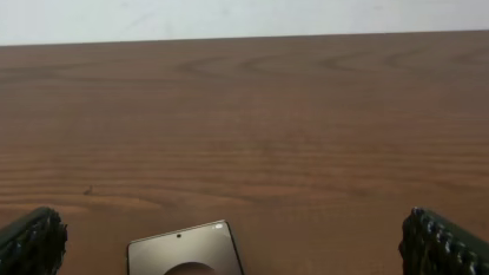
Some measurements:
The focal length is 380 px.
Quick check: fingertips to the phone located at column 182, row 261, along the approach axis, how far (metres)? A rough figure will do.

Something like 0.12 m.

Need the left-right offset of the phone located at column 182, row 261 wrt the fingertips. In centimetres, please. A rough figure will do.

Should be 4 cm to the left.

